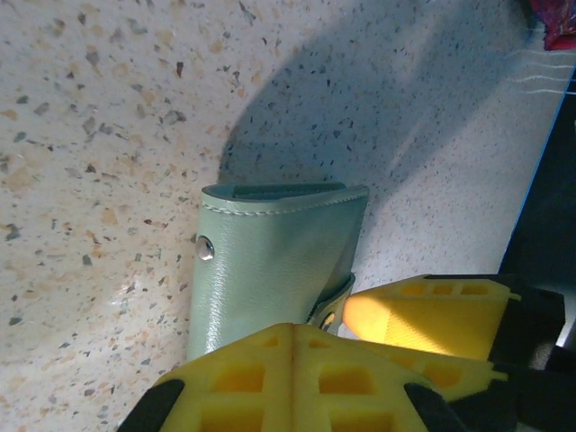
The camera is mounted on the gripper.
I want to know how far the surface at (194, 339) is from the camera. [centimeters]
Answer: 10.6 centimeters.
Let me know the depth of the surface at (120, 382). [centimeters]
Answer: 10.4 centimeters.
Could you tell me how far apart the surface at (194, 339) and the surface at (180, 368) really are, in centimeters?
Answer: 3.9 centimeters.
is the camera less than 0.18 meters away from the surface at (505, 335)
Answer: Yep.
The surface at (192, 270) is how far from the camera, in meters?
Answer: 0.110 meters.
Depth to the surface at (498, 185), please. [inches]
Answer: 14.3 inches.
